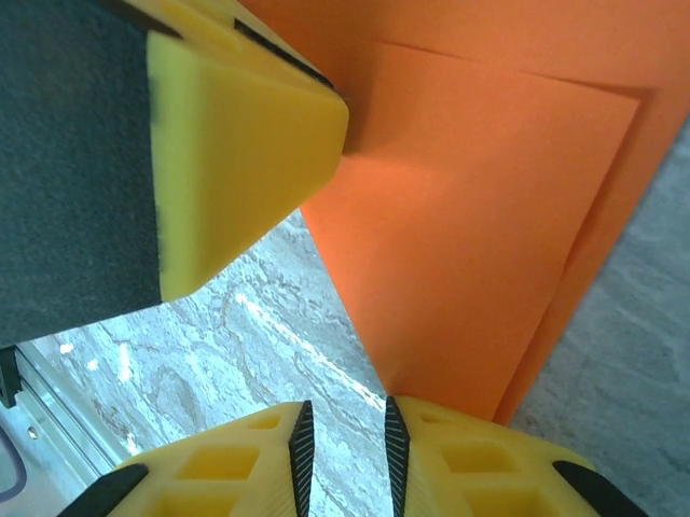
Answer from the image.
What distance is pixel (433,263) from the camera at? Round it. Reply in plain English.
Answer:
The camera is separated from pixel (433,263) by 8 cm.
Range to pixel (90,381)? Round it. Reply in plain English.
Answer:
The range from the camera to pixel (90,381) is 22 cm.
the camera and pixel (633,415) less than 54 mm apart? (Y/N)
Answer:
N.
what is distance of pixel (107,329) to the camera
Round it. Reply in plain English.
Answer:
From where the picture was taken, pixel (107,329) is about 18 cm away.
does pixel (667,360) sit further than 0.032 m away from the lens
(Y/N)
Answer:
Y.
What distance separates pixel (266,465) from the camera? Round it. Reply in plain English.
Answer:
The distance from the camera to pixel (266,465) is 6 cm.
